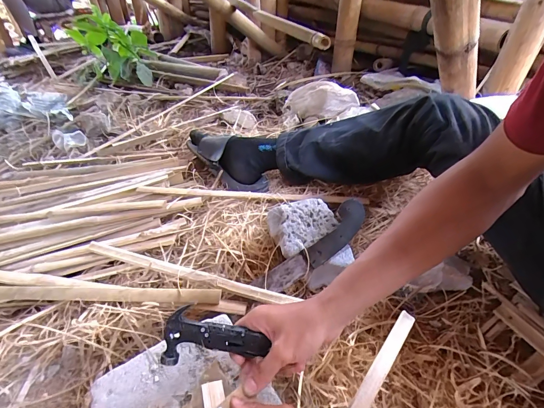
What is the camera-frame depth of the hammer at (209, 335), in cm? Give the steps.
Opposite edges: (161, 355), (272, 344)
Physical span parallel to the image plane ≈ 13.5 cm
Span in the image = √((272 − 161)² + (355 − 344)²) = 112 px
Focal length ≈ 300 px
Distance = focal length × physical span ÷ span in the image = 300 × 13.5 ÷ 112 = 36.2 cm
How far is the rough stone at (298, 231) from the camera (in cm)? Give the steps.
Opposite edges: (272, 239), (326, 204)
Physical span parallel to the image plane ≈ 12.2 cm
Span in the image = √((326 − 272)² + (239 − 204)²) = 64 px
Distance = focal length × physical span ÷ span in the image = 300 × 12.2 ÷ 64 = 57.2 cm
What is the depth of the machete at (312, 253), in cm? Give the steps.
Opposite edges: (267, 218), (364, 218)
Physical span parallel to the image plane ≈ 16.9 cm
Span in the image = 364 − 267 = 97 px
Distance = focal length × physical span ÷ span in the image = 300 × 16.9 ÷ 97 = 52.3 cm
